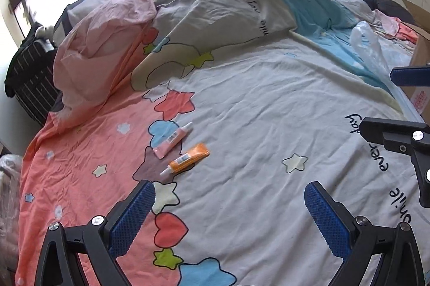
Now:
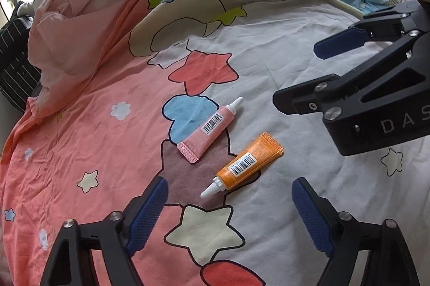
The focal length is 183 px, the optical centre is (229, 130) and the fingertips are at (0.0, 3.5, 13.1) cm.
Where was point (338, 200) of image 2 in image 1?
[239, 185]
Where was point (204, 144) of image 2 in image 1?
[166, 148]
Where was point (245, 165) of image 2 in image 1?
[184, 159]
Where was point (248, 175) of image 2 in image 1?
[186, 165]
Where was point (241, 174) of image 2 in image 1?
[181, 163]
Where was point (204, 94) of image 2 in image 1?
[173, 120]
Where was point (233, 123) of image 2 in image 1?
[185, 137]
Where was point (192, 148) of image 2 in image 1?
[161, 150]
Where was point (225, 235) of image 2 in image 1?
[170, 197]
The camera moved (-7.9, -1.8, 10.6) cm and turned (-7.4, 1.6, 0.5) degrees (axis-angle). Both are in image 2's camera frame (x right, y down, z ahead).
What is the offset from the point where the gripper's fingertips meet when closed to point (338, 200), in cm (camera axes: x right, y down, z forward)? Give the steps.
Match in image 1: (239, 185)
Lens distortion: too large to triangulate
Depth by eye ≈ 11.7 cm
Right of the camera ≈ 8.6 cm
Down from the camera ≈ 5.5 cm
Offset = (right, down, depth) - fingertips = (8.6, 5.5, 11.7) - (0.0, 3.5, 13.1) = (8.6, 2.0, -1.4) cm
Is that point where the fingertips would close? no
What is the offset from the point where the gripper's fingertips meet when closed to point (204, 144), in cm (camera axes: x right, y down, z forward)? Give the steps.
Match in image 1: (166, 148)
Lens distortion: too large to triangulate
Depth by eye ≈ 15.5 cm
Right of the camera = (x - centre x) · depth / focal length = (204 - 229) · 15.5 / 183 = -2.1 cm
Down from the camera = (y - centre y) · depth / focal length = (144 - 130) · 15.5 / 183 = 1.2 cm
Offset = (right, down, depth) - fingertips = (-2.1, 1.2, 15.5) - (0.0, 3.5, 13.1) = (-2.1, -2.3, 2.4) cm
Is that point where the fingertips would close? no
